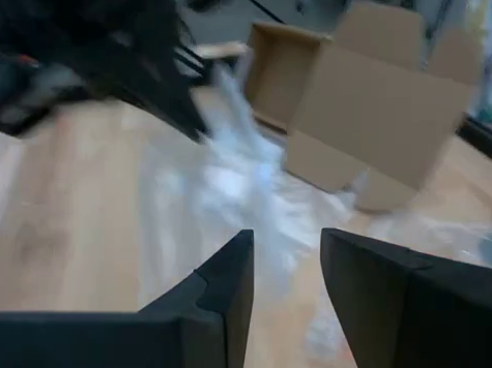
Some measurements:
<question>Quick question: if the gripper goes left, does it move away from the bag near (244, 162)?
Options: No | Yes</question>
<answer>No</answer>
<question>which way should the gripper go, right or left, to give the box near (368, 99) more room?
Options: right | left</question>
<answer>left</answer>
<question>From what you can see on screen, is the box near (368, 99) up or down from the bag near (244, 162)?
Options: down | up</question>
<answer>up</answer>
